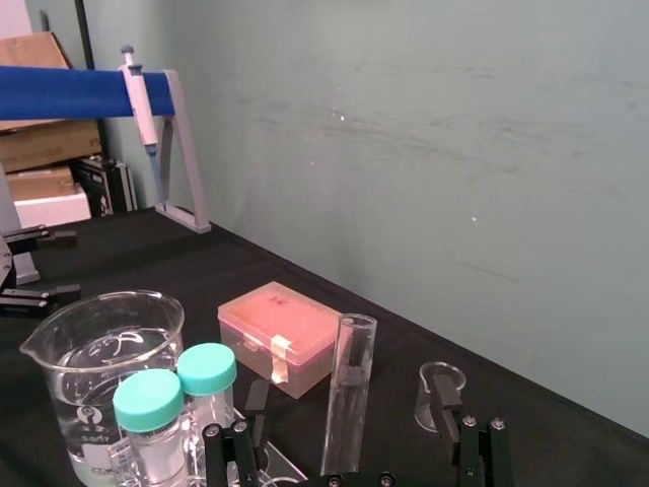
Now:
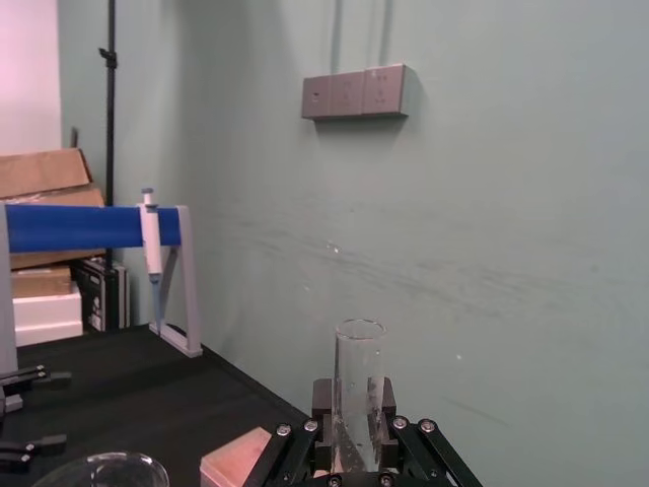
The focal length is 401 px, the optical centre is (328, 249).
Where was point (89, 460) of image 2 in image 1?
[101, 298]
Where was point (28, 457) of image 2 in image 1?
[45, 303]
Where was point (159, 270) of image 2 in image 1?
[155, 141]
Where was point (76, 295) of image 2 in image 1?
[81, 195]
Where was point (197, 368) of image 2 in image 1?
[207, 243]
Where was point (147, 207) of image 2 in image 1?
[130, 69]
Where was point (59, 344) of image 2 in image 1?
[67, 227]
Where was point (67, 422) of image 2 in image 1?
[85, 290]
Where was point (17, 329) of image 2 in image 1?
hidden
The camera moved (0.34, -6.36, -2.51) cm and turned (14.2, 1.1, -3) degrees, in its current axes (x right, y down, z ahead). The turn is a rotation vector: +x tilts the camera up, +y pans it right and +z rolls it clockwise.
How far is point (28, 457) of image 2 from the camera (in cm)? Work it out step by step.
In image 1: (45, 303)
Lens distortion: small
Corrected for the turn = (45, 303) rotated by (-14.2, -1.1, 3) degrees = (9, 395)
Disparity in y = 395 − 457 = -62 px
Pixels from centre = 395 − 249 = 146 px
Depth = (focal length × move down − pixels from centre × move ahead) ÷ disparity = (401 × (-6.36) − 146 × (-2.51)) ÷ (-62) = (-2550.36 − (-366.46)) ÷ (-62) = -2183.9 ÷ (-62) = 35.2 cm
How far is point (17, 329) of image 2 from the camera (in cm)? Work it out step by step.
In image 1: hidden, so can't triangulate
Estimated depth ≈ 149.3 cm
